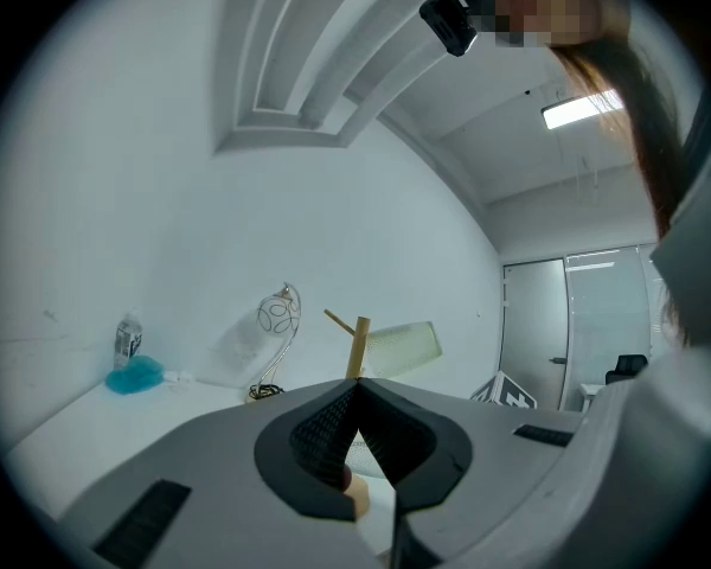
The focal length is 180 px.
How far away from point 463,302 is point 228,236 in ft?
5.56

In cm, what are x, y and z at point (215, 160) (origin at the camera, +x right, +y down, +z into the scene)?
(-55.3, -48.6, 52.0)

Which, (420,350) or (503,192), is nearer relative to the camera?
(420,350)

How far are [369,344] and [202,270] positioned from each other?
23.91 inches

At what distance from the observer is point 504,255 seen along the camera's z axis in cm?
223.4

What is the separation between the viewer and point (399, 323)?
0.96 meters

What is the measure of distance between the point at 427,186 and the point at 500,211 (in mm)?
2168

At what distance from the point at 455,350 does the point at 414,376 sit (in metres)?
0.55

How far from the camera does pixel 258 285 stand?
0.60m

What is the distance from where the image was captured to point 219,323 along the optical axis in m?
0.52

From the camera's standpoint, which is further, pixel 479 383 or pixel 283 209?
pixel 479 383

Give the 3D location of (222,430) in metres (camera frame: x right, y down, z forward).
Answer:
(-0.051, 0.055, 0.048)

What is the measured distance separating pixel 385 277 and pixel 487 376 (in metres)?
2.09

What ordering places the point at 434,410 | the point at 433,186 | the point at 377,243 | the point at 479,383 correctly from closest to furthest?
the point at 434,410 < the point at 377,243 < the point at 433,186 < the point at 479,383

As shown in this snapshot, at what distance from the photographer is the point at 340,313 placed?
772 millimetres

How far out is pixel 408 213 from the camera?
109.0 cm

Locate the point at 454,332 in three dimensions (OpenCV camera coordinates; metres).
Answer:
(0.796, 0.388, 1.302)

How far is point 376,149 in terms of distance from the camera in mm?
993

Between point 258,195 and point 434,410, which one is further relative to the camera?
point 258,195

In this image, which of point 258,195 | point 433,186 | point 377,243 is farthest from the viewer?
point 433,186

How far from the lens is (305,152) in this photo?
28.84 inches

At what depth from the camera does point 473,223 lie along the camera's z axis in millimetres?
1765

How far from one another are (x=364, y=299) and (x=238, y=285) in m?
0.53
